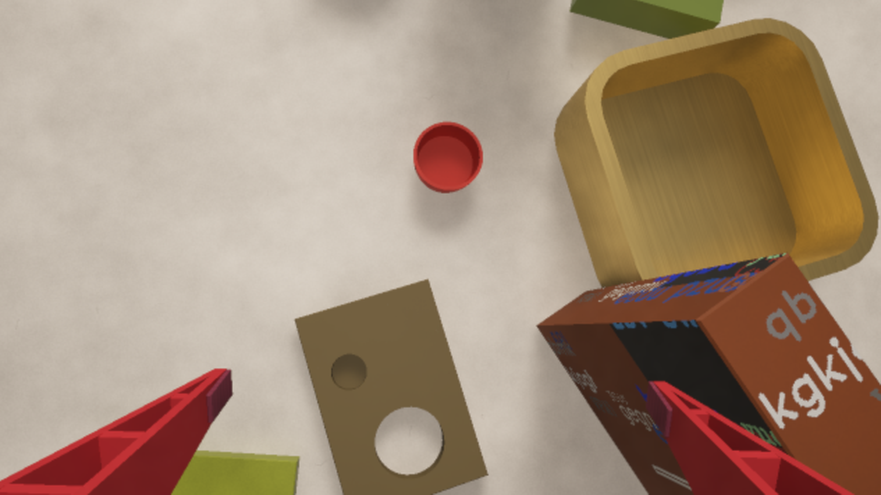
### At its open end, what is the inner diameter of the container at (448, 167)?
3.3 cm

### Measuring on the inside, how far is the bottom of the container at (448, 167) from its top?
1.4 cm

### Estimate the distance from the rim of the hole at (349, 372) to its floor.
0.7 cm

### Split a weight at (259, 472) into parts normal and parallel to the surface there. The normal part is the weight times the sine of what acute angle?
90°

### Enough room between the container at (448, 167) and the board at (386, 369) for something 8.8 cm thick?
no

